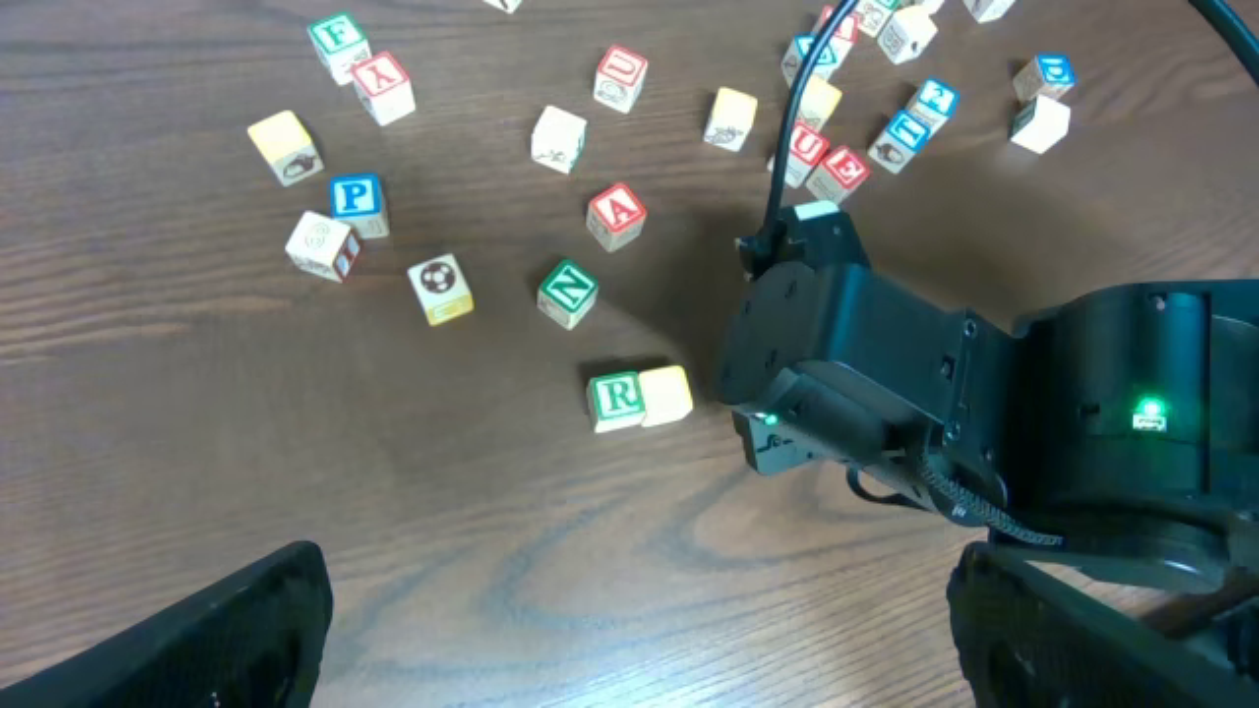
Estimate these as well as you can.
- Discarding the one that sits higher in the picture, which of the pale yellow-faced cube located at (661,382) or the blue-numbered wooden cube located at (357,193) is kept?
A: the pale yellow-faced cube
B: the blue-numbered wooden cube
- A
- Turning the photo upside down by flipping it top to bottom, on which side would the blue-numbered wooden cube located at (357,193) appear, left or right?
A: right
B: left
- B
- If a visual-servo error is the blue-numbered wooden cube located at (357,193)'s pixel position minus the pale yellow-faced cube located at (661,382)'s, does the x part of that error point right or left?
A: right
B: left
- B
